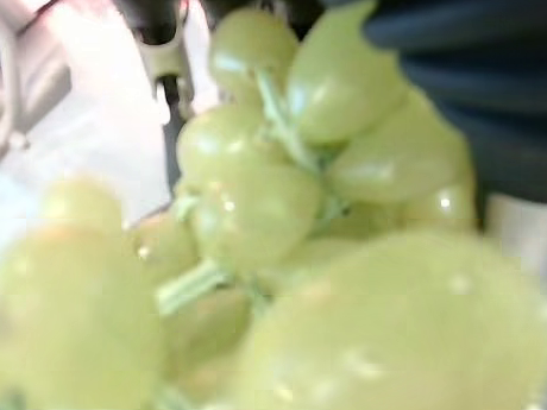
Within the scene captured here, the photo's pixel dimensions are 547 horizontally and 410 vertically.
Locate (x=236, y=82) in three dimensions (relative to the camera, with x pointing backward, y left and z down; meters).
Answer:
(-0.086, 0.009, -0.028)

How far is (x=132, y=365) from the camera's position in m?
0.060

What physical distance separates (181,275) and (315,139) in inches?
1.55

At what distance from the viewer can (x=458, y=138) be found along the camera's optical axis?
7.1 centimetres

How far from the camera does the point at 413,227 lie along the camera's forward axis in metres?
0.079

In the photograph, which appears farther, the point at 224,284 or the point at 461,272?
the point at 224,284

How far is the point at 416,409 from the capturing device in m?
0.045

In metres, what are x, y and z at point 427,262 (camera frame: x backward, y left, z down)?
(-0.058, -0.024, 0.009)

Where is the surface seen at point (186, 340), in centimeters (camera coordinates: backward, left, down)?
(-7.5, 1.8, 2.8)

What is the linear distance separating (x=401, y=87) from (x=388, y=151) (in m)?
0.012

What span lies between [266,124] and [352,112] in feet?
0.059

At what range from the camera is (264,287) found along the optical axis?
7.8 centimetres

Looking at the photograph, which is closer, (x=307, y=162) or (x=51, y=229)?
(x=51, y=229)

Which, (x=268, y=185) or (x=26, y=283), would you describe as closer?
(x=26, y=283)

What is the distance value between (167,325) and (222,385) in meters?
0.017

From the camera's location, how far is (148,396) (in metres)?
0.063

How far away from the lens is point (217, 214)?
0.246 ft

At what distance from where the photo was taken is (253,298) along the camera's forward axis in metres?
0.079

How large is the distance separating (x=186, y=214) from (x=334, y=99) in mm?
38

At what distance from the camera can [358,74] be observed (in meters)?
0.069

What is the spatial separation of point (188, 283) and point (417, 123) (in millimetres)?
54
